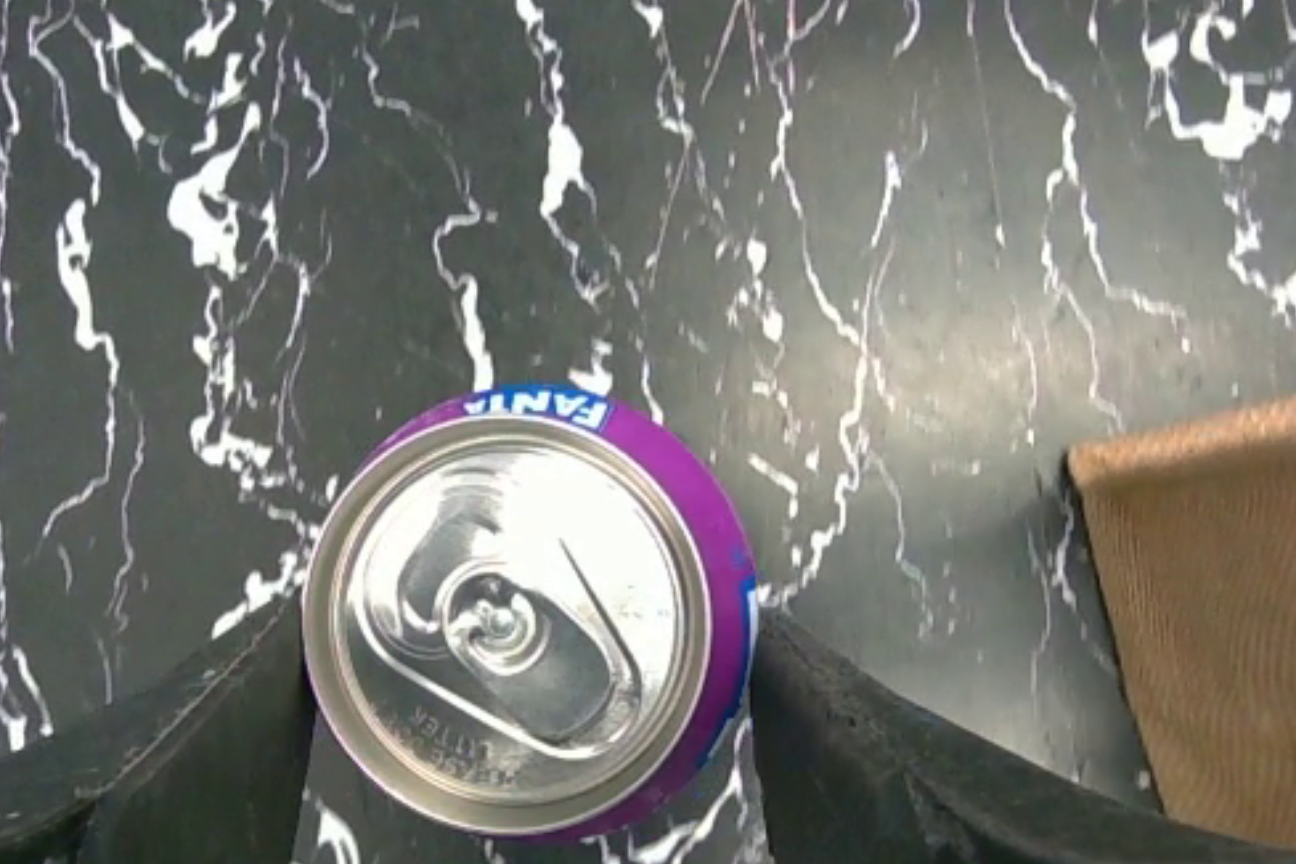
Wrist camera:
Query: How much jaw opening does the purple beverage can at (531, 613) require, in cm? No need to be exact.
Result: It's about 6 cm across.
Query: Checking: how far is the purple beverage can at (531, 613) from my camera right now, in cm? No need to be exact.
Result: Around 13 cm.
